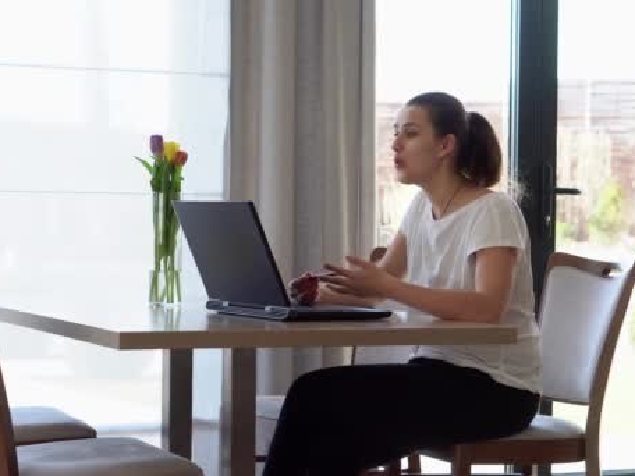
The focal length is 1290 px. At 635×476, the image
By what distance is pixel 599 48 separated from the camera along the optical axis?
4467 millimetres

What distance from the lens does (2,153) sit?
3.64 metres

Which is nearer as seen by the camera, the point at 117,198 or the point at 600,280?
the point at 600,280

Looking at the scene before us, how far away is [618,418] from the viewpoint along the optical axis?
4.57 meters

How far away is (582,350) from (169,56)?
150 cm

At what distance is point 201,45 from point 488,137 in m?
1.17

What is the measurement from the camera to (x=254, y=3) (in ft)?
12.6

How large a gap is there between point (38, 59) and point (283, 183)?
0.79m

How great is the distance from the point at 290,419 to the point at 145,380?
144cm

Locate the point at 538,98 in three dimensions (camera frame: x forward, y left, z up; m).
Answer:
(4.35, -0.75, 0.47)

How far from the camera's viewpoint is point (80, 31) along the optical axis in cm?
369

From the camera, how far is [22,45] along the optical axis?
3656 millimetres

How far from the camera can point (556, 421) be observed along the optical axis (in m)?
2.96

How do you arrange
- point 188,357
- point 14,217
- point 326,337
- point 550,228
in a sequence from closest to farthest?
1. point 326,337
2. point 188,357
3. point 14,217
4. point 550,228

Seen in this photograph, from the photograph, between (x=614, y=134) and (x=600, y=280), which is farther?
(x=614, y=134)

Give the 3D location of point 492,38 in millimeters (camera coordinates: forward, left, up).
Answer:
(4303, -585, 669)

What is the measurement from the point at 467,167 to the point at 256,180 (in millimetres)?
1083

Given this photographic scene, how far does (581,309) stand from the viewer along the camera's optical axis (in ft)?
10.3

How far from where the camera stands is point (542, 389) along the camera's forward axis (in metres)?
3.00

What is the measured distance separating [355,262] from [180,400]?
1.78 ft

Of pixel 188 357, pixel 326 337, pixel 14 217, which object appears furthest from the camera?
pixel 14 217

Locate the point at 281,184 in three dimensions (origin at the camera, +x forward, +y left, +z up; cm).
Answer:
(384, 11, 16)

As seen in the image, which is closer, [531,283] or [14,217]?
[531,283]
